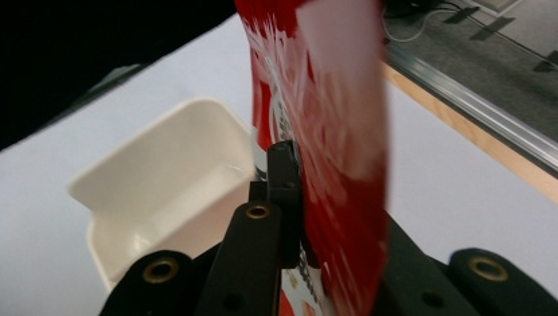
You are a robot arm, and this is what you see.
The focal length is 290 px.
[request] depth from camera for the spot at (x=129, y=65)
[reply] 108.6 centimetres.
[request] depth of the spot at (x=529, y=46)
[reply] 114.9 centimetres.
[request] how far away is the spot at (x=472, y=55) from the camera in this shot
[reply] 116.0 centimetres.
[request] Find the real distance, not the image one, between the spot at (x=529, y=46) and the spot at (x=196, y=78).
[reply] 138.6 centimetres.
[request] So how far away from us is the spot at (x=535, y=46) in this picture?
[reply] 114.6 centimetres.
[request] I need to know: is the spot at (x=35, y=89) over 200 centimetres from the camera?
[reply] No.
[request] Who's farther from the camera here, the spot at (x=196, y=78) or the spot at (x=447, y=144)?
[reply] The spot at (x=196, y=78).
